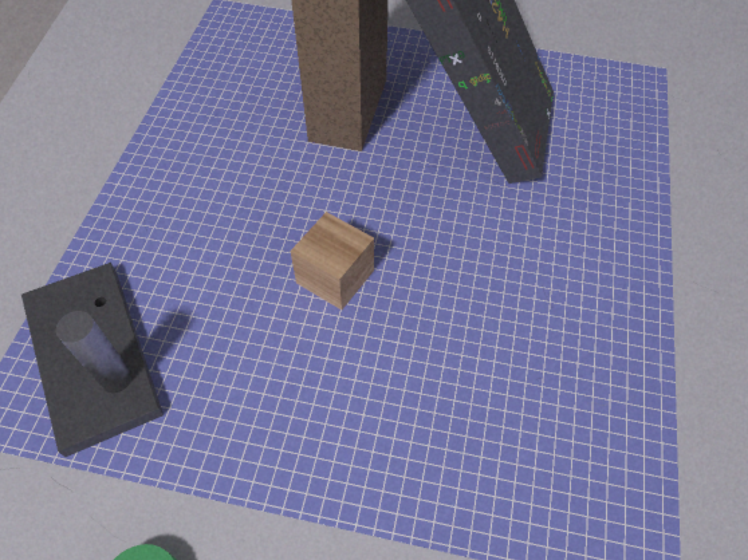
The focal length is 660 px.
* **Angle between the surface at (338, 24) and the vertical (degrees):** 0
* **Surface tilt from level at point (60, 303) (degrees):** 0
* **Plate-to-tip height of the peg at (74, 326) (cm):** 5.8
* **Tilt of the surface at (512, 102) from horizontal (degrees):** 59
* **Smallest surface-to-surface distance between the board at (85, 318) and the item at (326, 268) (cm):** 9.5
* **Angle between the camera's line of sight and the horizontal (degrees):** 58
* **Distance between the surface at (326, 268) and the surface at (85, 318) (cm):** 12.4
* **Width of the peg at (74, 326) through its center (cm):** 1.7
